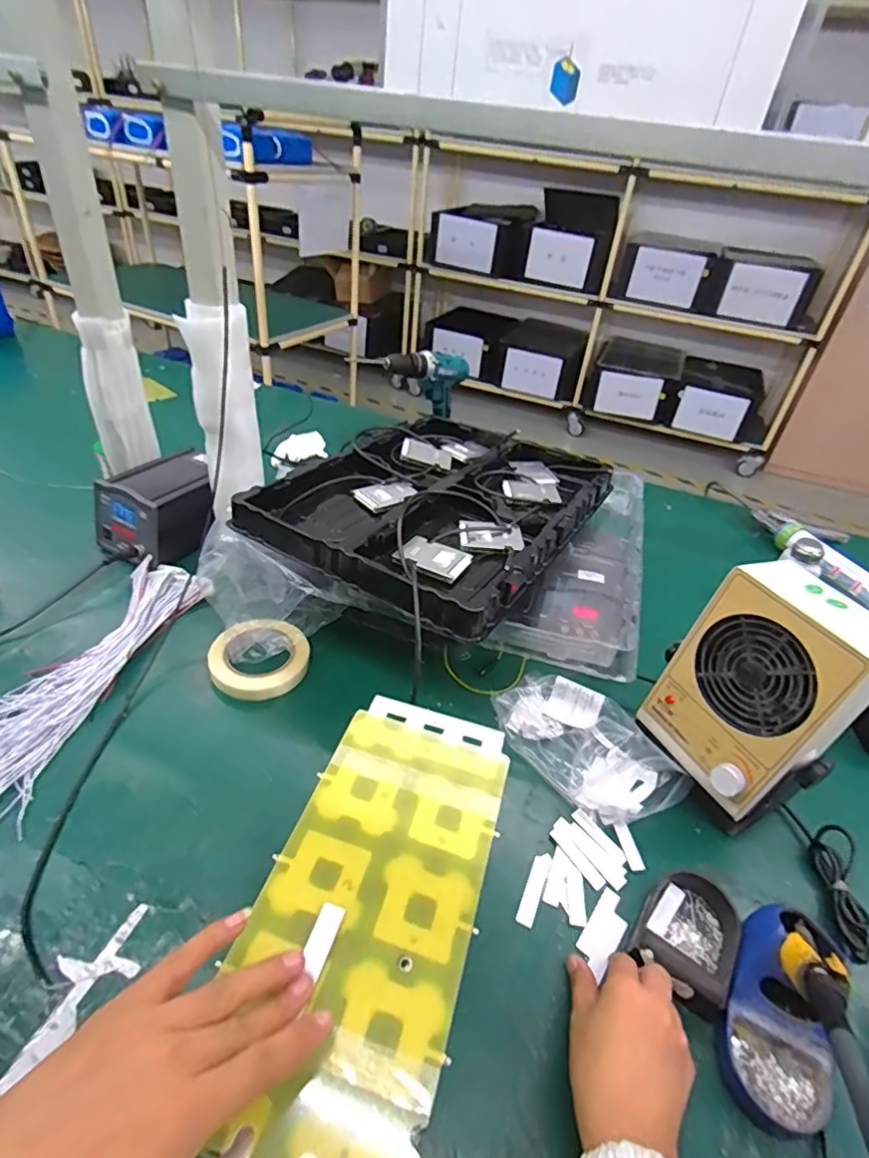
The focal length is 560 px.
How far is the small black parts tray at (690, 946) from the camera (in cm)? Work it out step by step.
Endpoints: (646, 897), (732, 977)
Actual span ≈ 10.5 cm
Apparent span = √((732 − 646)² + (977 − 897)²) = 117 px
Distance = focal length × actual span / apparent span = 560 × 10.5 / 117 = 50.3 cm
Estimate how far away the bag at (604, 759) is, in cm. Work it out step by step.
Endpoints: (524, 678), (662, 812)
Actual span ≈ 22.0 cm
Apparent span = √((662 − 524)² + (812 − 678)²) = 192 px
Distance = focal length × actual span / apparent span = 560 × 22.0 / 192 = 64.2 cm
